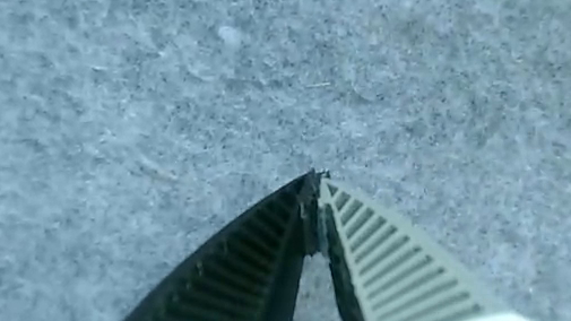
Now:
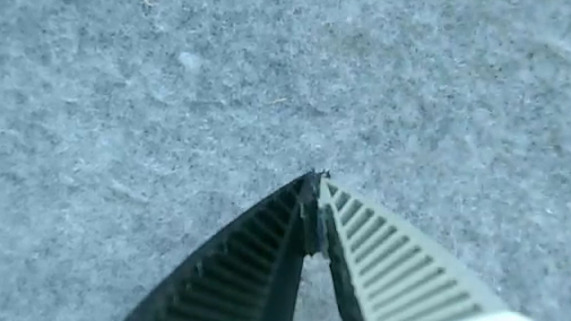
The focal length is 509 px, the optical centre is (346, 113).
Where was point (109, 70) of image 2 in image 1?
[141, 39]
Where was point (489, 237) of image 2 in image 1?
[527, 239]
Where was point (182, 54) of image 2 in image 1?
[222, 28]
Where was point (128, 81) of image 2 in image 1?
[161, 52]
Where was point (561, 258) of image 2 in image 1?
out of view
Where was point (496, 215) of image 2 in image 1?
[537, 217]
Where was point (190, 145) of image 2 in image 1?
[224, 124]
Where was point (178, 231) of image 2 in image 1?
[206, 211]
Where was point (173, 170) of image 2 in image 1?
[205, 148]
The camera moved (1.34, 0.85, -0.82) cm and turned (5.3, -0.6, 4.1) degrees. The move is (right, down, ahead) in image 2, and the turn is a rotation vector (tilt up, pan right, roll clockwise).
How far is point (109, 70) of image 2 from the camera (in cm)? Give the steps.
In image 1: (141, 39)
Lens distortion: small
Corrected for the turn = (141, 39) rotated by (-5.3, 0.6, -4.1) degrees = (146, 101)
Shift in x = 146 - 109 = 37 px
Pixels from centre = 146 - 346 = -200 px
Depth = (focal length · move right - pixels from centre · move ahead) / shift = (509 · 1.34 - (-200) · (-0.82)) / 37 = (682.06 - 164) / 37 = 518.06 / 37 = 14.0 cm
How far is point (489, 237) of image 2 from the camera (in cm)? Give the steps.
In image 1: (527, 239)
Lens distortion: small
Corrected for the turn = (527, 239) rotated by (-5.3, 0.6, -4.1) degrees = (548, 277)
Shift in x = 548 - 489 = 59 px
Pixels from centre = 548 - 346 = 202 px
Depth = (focal length · move right - pixels from centre · move ahead) / shift = (509 · 1.34 - 202 · (-0.82)) / 59 = (682.06 - (-165.64)) / 59 = 847.7 / 59 = 14.4 cm
